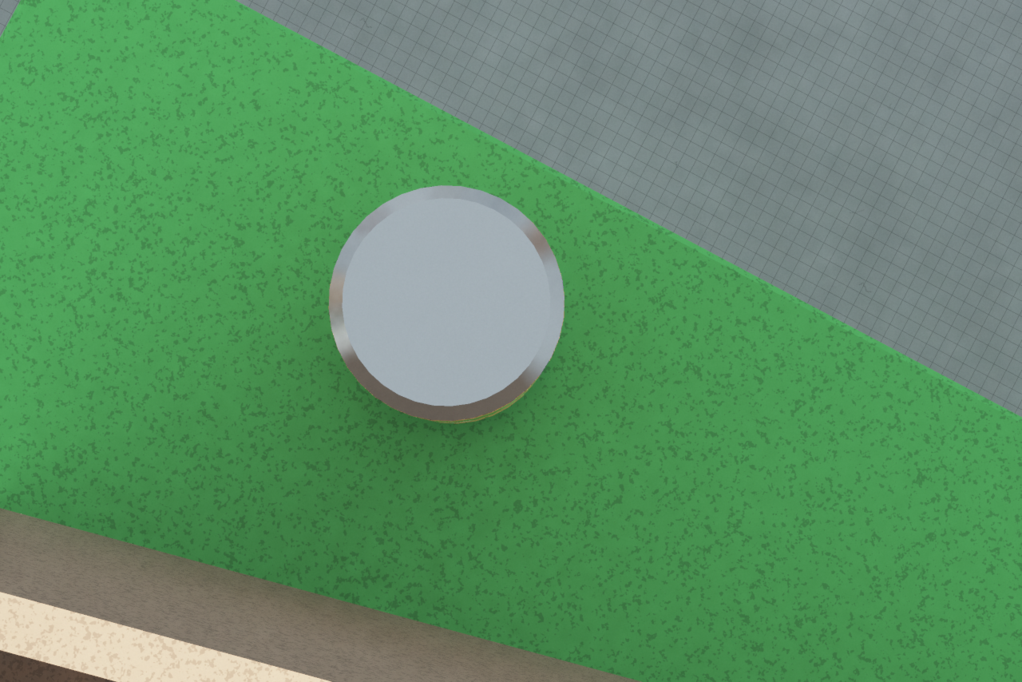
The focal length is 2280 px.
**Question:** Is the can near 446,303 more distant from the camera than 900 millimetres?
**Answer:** no

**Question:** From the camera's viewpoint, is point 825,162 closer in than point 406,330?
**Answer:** no

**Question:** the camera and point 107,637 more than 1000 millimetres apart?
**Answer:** no

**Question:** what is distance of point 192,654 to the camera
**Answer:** Looks like 533 millimetres.

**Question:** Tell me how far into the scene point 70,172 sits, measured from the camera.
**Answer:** Roughly 758 millimetres from the viewpoint.

